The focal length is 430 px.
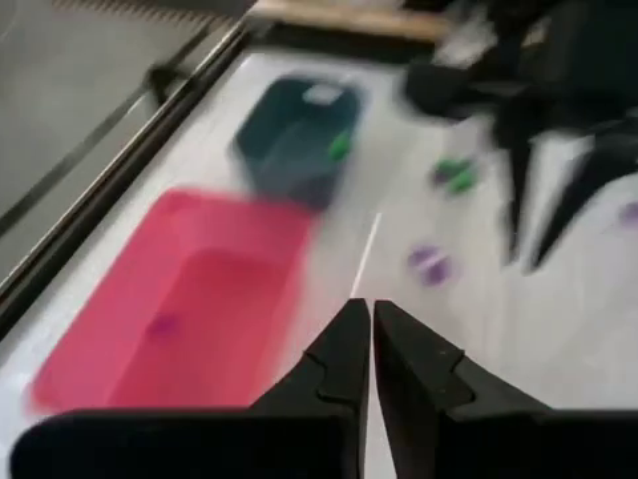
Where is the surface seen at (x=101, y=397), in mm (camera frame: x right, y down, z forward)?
(-151, 109, 300)

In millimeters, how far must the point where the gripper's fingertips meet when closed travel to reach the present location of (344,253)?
280

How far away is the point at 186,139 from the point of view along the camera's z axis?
49.8 cm

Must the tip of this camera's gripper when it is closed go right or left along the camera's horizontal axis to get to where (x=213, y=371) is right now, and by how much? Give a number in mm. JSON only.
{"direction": "left", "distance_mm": 91}

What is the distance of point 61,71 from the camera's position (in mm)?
2225

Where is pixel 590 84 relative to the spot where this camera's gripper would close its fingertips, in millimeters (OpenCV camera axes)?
(92, -80, 54)

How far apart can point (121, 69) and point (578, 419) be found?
2.571 meters

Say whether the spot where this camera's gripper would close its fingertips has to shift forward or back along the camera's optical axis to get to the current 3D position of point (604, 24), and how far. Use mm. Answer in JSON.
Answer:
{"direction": "forward", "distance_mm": 47}

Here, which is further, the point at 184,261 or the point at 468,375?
the point at 184,261

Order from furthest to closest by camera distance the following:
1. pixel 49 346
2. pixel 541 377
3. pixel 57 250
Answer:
pixel 57 250 → pixel 49 346 → pixel 541 377

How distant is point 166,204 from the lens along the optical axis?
349 millimetres

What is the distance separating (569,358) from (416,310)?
0.392 feet

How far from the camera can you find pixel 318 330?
340 millimetres

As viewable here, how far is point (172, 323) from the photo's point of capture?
343 millimetres

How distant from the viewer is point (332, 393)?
62 millimetres

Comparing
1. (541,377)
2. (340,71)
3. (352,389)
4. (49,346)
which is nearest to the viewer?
(352,389)

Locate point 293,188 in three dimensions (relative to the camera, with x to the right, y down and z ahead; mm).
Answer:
(-23, -45, 384)

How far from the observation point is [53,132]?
1.905 metres

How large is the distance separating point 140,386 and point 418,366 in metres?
0.295

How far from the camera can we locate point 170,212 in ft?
1.160

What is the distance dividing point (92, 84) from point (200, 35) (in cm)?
65.3

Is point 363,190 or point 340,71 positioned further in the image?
point 340,71

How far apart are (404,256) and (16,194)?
177.8 cm

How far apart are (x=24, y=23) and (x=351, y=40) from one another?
2797mm

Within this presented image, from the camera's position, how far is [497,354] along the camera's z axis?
0.323 meters

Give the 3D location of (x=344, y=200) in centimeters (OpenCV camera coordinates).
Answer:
(2.6, -3.9, 43.1)
